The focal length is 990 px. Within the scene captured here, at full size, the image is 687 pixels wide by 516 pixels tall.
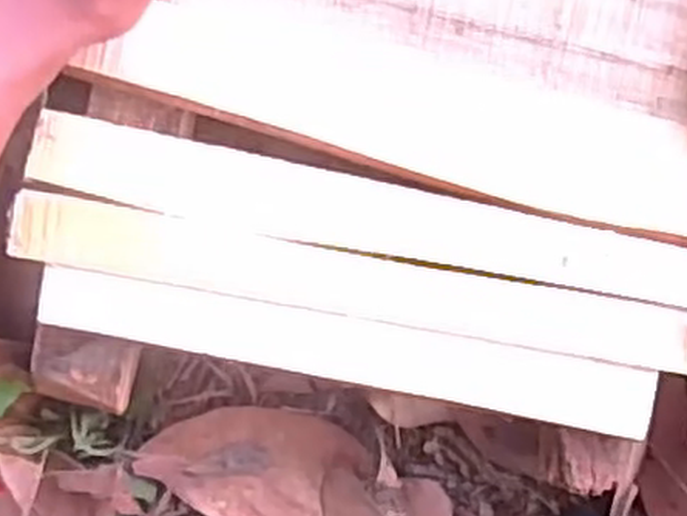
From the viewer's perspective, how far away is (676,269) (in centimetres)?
38.4

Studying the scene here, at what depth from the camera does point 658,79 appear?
1.243 ft

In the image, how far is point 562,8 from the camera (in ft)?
1.231

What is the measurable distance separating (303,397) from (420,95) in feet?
0.506

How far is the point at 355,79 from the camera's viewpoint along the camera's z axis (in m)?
0.394

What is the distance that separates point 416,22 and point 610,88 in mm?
80

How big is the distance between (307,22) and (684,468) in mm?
254

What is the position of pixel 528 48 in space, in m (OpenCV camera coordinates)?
(0.072, -0.081, 0.382)

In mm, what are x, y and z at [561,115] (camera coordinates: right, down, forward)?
(86, -57, 387)

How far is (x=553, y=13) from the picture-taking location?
1.235 ft

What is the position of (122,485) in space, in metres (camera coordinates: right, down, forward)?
(-0.098, 0.103, 0.455)

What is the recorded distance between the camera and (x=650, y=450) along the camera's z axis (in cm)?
43.8

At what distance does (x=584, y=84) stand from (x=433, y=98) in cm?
6.0

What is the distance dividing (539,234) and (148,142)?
0.517 feet

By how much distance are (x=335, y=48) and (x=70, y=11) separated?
9.6 centimetres

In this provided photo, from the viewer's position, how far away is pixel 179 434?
45.8 cm

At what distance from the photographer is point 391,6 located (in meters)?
0.384

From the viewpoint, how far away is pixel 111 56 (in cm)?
39.7
